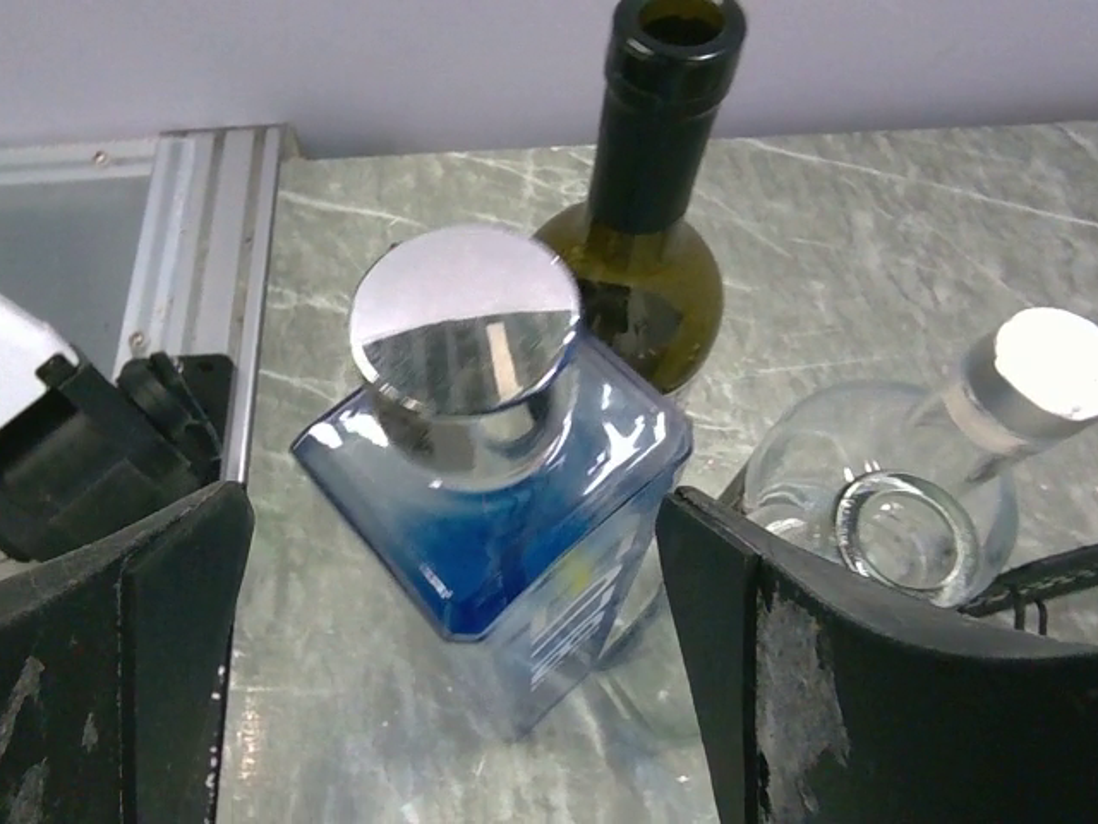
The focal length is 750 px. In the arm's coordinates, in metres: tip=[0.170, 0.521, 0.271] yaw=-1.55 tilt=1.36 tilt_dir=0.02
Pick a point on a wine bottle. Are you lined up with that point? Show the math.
Wine bottle: pixel (637, 256)
Going straight down, the gripper lands at: (453, 502)
Offset right in the image ≈ 0.051 m
Offset up in the image ≈ 0.087 m
Image right, in the arm's axes = (cos(yaw), sin(yaw)) = (cos(-1.55), sin(-1.55)) = (0.021, -1.000)
Image up, in the arm's axes = (-sin(yaw), cos(yaw)) = (1.000, 0.021)
Move = offset right × image right + offset up × image up = 0.051 × (0.021, -1.000) + 0.087 × (1.000, 0.021) = (0.088, -0.049) m
New position = tip + move = (0.170, 0.521) + (0.088, -0.049) = (0.258, 0.472) m
Length of the move = √(0.088² + (-0.049)²) = 0.101 m
Lined up (within 0.02 m)? 0.101 ≥ 0.02, so no
